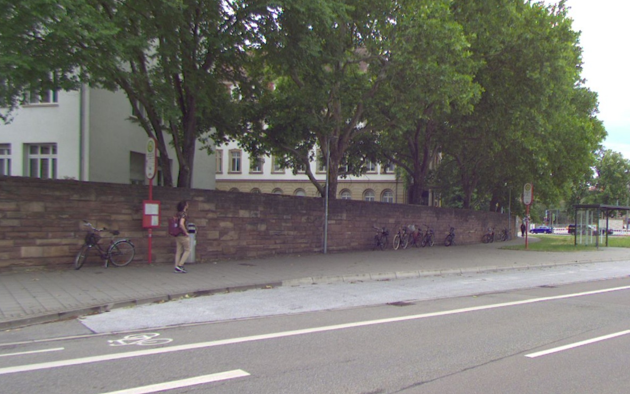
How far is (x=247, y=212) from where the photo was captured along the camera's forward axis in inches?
734

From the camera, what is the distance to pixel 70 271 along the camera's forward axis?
13729 millimetres

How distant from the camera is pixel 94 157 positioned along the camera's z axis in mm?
23082

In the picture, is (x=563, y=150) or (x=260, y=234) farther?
(x=563, y=150)

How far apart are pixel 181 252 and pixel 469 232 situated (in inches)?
956

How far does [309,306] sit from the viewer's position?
10.6 meters

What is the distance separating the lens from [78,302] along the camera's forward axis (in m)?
9.75

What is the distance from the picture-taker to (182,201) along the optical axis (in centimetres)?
1422

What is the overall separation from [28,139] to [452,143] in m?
21.3

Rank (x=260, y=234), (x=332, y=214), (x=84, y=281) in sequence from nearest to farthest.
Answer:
1. (x=84, y=281)
2. (x=260, y=234)
3. (x=332, y=214)

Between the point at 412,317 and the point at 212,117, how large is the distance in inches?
525

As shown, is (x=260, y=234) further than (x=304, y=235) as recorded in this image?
No

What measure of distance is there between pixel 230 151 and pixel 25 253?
54776 mm

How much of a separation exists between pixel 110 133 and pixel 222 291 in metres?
14.5

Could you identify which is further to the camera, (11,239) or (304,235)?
(304,235)

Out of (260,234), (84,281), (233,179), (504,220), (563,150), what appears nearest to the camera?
(84,281)

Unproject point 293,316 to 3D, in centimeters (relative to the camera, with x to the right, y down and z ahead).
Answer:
(-37, 204, 931)

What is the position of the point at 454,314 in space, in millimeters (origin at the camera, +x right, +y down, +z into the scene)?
(2578, 2083, 9448)

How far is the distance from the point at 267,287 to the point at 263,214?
21.5 ft

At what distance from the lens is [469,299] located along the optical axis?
11541 mm

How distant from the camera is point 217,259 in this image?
1743 cm

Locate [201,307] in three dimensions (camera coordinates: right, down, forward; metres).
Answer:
(-2.14, 2.02, 10.18)

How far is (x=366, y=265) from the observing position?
16619 millimetres
